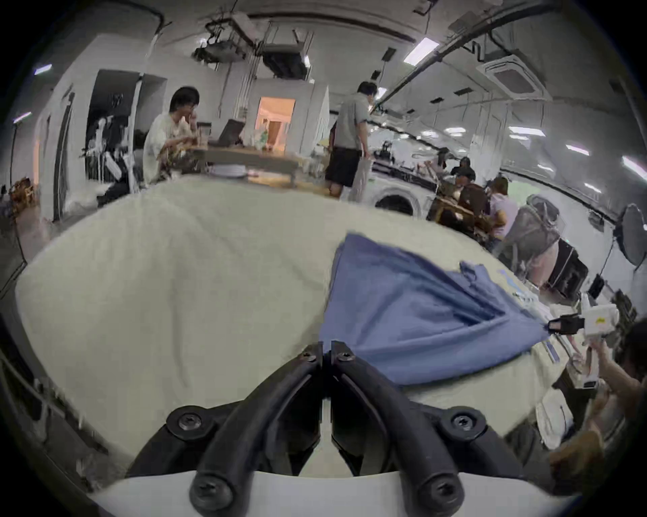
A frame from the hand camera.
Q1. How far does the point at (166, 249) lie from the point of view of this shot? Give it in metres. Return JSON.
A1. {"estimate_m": 0.304}

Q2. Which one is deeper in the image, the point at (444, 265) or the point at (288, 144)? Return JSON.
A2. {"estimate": "point at (288, 144)"}

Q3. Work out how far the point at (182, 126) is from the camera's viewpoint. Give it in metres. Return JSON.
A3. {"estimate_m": 0.912}

